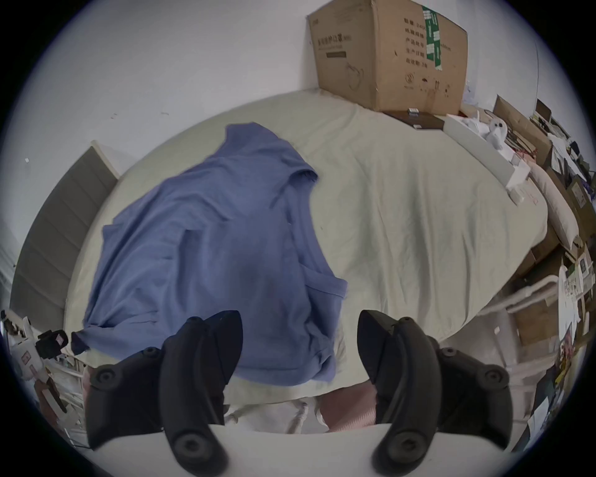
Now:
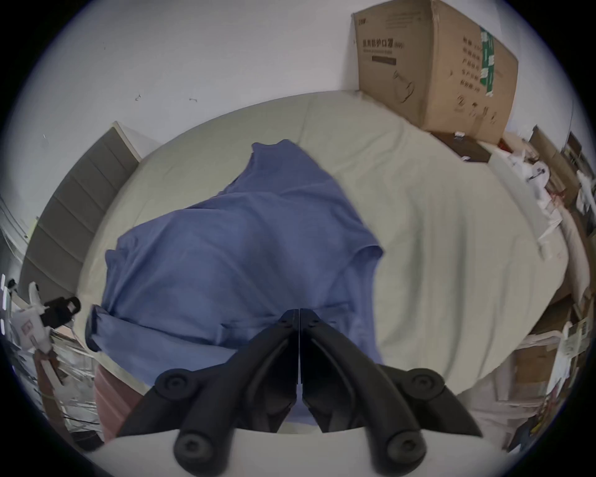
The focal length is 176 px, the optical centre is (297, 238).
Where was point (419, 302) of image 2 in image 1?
[374, 237]
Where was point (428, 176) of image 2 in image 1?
[377, 142]
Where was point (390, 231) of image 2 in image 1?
[338, 185]
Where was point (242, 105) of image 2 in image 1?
[211, 113]
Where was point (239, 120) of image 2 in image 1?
[208, 126]
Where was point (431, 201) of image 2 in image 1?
[379, 159]
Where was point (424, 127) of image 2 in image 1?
[376, 108]
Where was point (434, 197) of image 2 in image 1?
[382, 156]
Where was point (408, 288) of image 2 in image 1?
[361, 226]
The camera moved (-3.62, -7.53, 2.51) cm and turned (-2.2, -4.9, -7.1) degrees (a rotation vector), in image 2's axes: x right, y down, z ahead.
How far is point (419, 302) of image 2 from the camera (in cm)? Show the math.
Match in image 1: (374, 237)
Lens distortion: too large to triangulate
Depth ≈ 17.5 cm
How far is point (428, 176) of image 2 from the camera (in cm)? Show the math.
Match in image 1: (377, 142)
Lens distortion: too large to triangulate
Depth ≈ 28.2 cm
